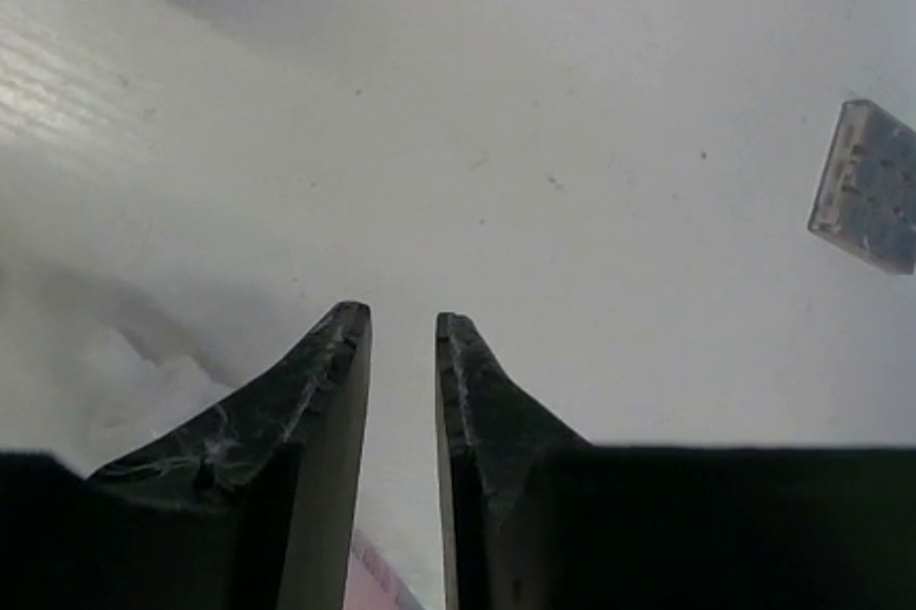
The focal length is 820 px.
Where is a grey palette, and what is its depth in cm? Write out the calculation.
Position in the image: (881, 175)
Opposite edges: (859, 254), (897, 122)
Size in the image = √((897 - 859)² + (254 - 122)²) = 137 px
True size ≈ 6.6 cm
Distance from the camera = focal length × true size / size in the image = 820 × 6.6 / 137 = 39.5 cm
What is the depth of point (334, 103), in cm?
26.2
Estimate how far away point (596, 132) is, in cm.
31.3
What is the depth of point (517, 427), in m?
0.089
